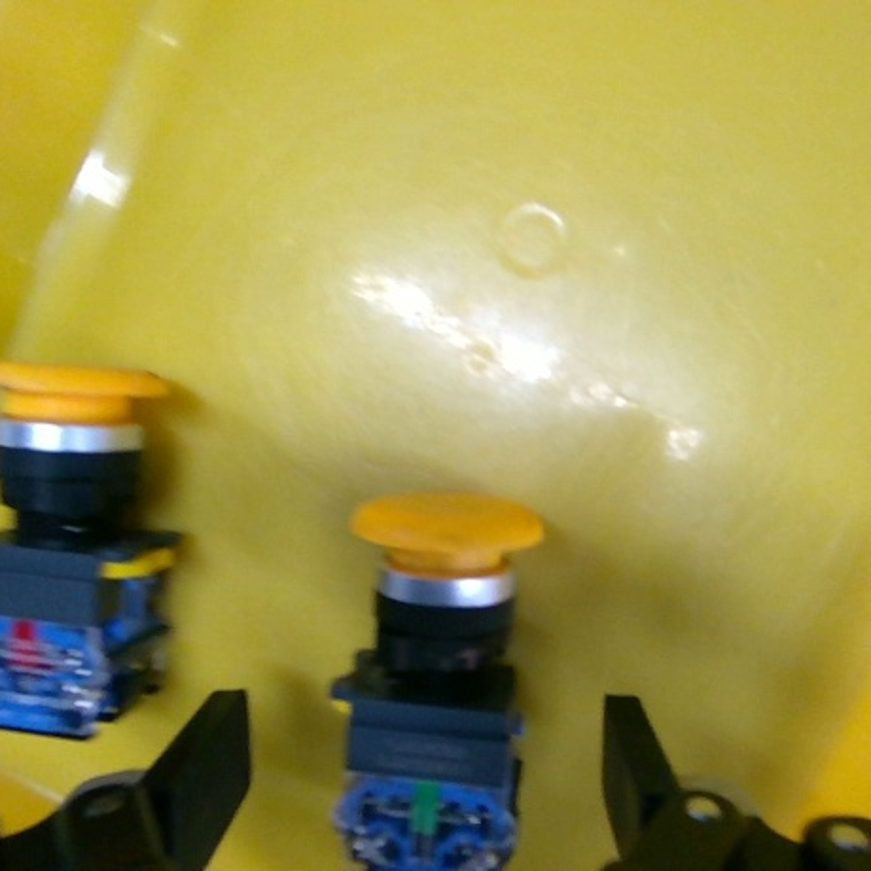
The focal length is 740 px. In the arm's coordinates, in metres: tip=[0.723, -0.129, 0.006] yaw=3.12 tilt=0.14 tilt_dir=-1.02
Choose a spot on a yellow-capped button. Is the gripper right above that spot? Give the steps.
Yellow-capped button: at (434, 534)
Spot straight below the gripper: (431, 724)
Offset right in the image ≈ 0.004 m
Offset up in the image ≈ 0.045 m
Image right, in the arm's axes = (cos(yaw), sin(yaw)) = (cos(3.12), sin(3.12)) = (-1.000, 0.022)
Image up, in the arm's axes = (-sin(yaw), cos(yaw)) = (-0.022, -1.000)
Move = offset right * image right + offset up * image up = 0.004 * (-1.000, 0.022) + 0.045 * (-0.022, -1.000) = (-0.005, -0.045) m
Goal = tip + move = (0.723, -0.129) + (-0.005, -0.045) = (0.718, -0.174) m
Length of the move = sqrt((-0.005)^2 + (-0.045)^2) = 0.045 m
Lined up (within 0.02 m)? 0.045 >= 0.02, so no
